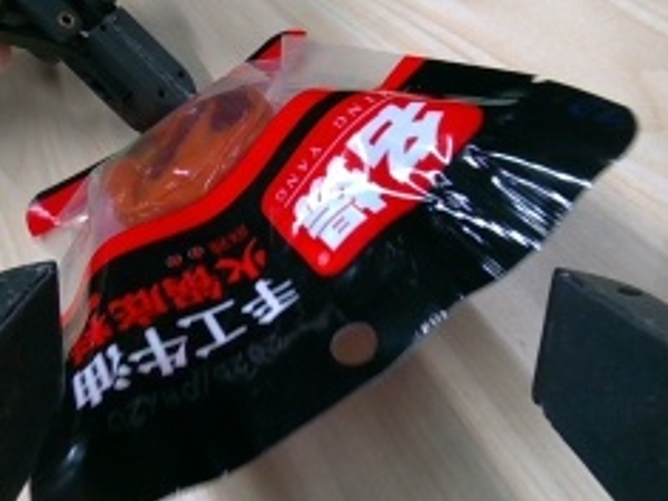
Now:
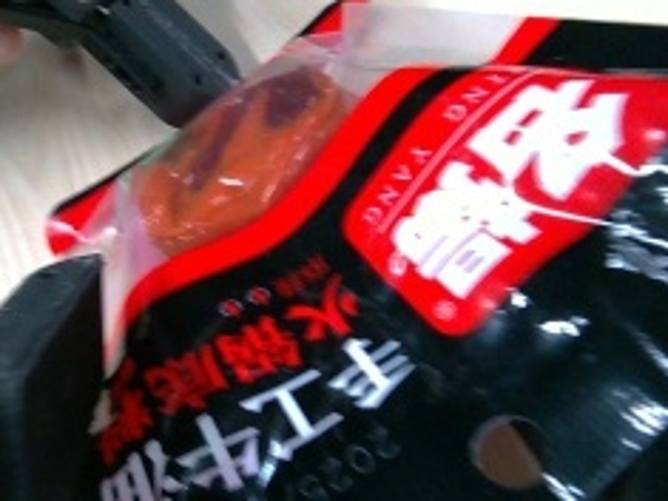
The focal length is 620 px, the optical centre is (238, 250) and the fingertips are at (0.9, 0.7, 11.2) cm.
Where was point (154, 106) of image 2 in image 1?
[124, 114]
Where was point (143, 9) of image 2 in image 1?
[117, 34]
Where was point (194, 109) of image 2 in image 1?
[157, 117]
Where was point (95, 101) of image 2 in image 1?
[70, 110]
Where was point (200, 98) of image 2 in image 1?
[162, 108]
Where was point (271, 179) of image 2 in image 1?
[210, 170]
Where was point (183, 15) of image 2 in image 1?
[150, 40]
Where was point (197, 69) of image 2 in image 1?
[161, 85]
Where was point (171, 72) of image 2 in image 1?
[140, 86]
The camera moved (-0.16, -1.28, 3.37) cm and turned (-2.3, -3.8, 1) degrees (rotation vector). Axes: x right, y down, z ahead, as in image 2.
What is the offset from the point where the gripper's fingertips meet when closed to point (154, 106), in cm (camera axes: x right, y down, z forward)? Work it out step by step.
Match in image 1: (124, 114)
Lens distortion: small
Without the rotation = (124, 114) rotated by (2.3, 3.8, -1) degrees = (163, 91)
Shift in y = 91 - 106 = -15 px
Pixels from centre = 91 - 250 = -159 px
Depth = (focal length * move down - pixels from centre * move ahead) / shift = (620 * (-1.28) - (-159) * 3.37) / (-15) = (-793.6 - (-535.83)) / (-15) = -257.77 / (-15) = 17.2 cm
Right of the camera = (x - centre x) * depth / focal length = (154 - 238) * 17.2 / 620 = -2.3 cm
Down from the camera = (y - centre y) * depth / focal length = (106 - 250) * 17.2 / 620 = -4.0 cm
Offset = (right, down, depth) - fingertips = (-2.3, -4.0, 17.2) - (0.9, 0.7, 11.2) = (-3.2, -4.7, 6.0) cm
Between the fingers? no
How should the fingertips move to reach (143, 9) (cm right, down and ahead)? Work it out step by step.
Match in image 1: (117, 34)
Lens distortion: small
Without the rotation = (117, 34) rotated by (2.3, 3.8, -1) degrees = (154, 10)
Shift in x = 154 - 143 = 11 px
Pixels from centre = 154 - 238 = -84 px
Depth = (focal length * move right - pixels from centre * move ahead) / shift = (620 * (-0.16) - (-84) * 3.37) / 11 = (-99.2 - (-283.08)) / 11 = 183.88 / 11 = 16.7 cm
Right of the camera = (x - centre x) * depth / focal length = (143 - 238) * 16.7 / 620 = -2.6 cm
Down from the camera = (y - centre y) * depth / focal length = (9 - 250) * 16.7 / 620 = -6.5 cm
Offset = (right, down, depth) - fingertips = (-2.6, -6.5, 16.7) - (0.9, 0.7, 11.2) = (-3.5, -7.2, 5.5) cm
Between the fingers? no
